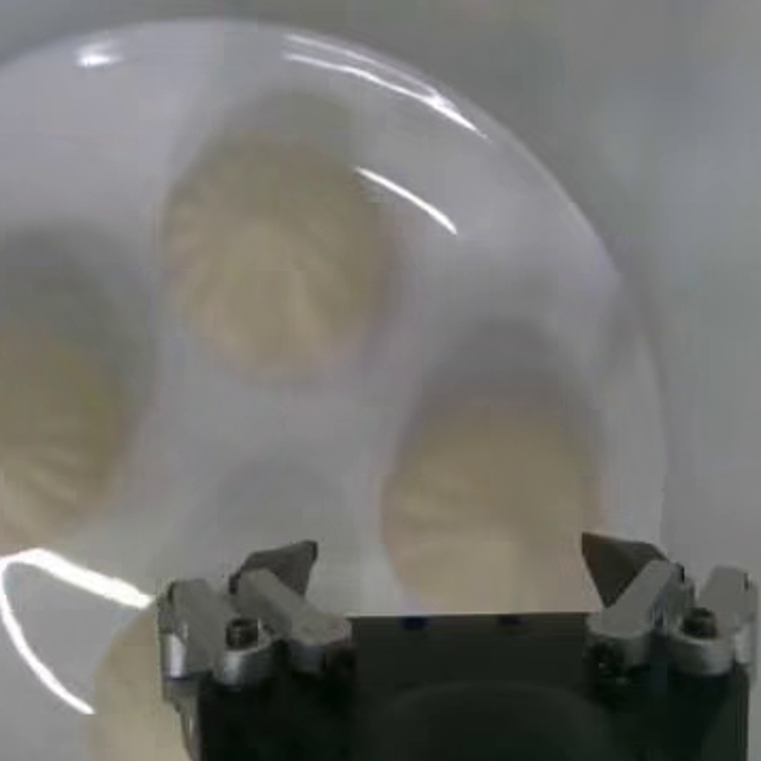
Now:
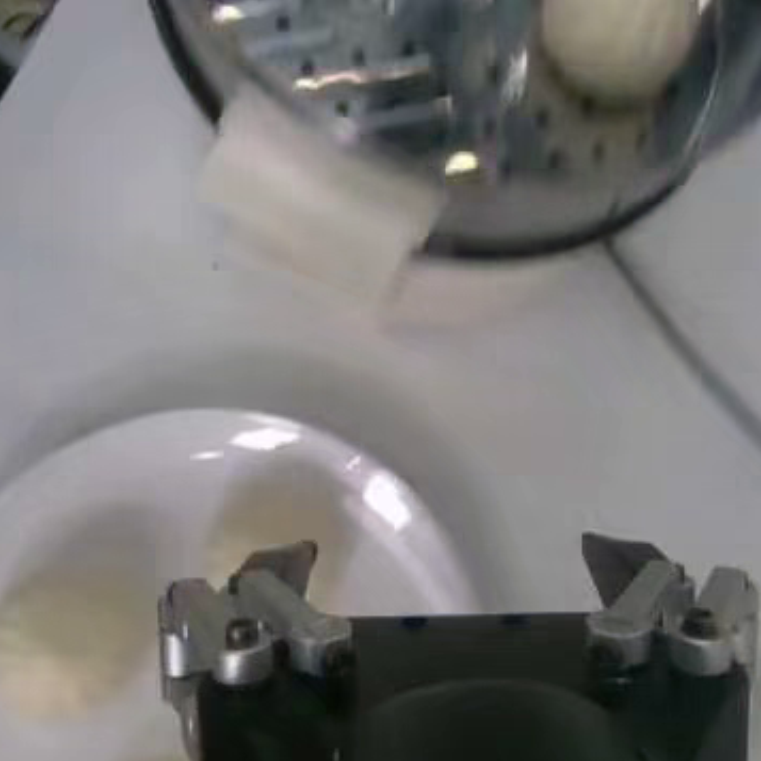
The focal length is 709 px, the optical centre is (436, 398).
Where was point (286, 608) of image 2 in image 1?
on the gripper
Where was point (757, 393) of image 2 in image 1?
out of view
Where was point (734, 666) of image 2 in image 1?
on the gripper
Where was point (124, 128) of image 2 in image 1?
out of view
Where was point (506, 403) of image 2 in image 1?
out of view
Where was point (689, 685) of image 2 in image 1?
on the gripper
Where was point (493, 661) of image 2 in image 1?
on the gripper
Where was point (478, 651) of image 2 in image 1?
on the gripper
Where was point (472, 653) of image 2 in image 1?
on the gripper
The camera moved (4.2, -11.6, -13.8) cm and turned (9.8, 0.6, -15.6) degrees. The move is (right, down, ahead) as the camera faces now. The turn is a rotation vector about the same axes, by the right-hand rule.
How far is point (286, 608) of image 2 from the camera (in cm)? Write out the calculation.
Same point in image 1: it moves with the camera, so can't triangulate
Depth by eye ~ 16.0 cm
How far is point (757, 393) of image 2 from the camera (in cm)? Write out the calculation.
Same point in image 1: out of view, so can't triangulate
Depth by eye ~ 50.4 cm
